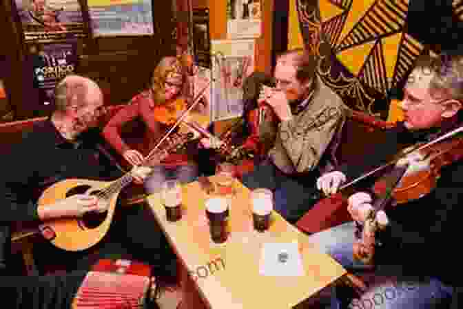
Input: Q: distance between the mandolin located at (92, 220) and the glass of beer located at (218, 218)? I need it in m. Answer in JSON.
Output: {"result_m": 0.68}
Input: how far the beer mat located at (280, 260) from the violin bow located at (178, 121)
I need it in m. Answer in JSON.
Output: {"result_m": 0.95}
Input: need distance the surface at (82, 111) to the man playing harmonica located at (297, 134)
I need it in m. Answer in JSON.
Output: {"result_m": 0.95}
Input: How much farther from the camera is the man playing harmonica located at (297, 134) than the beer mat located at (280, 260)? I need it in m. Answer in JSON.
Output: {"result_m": 0.48}
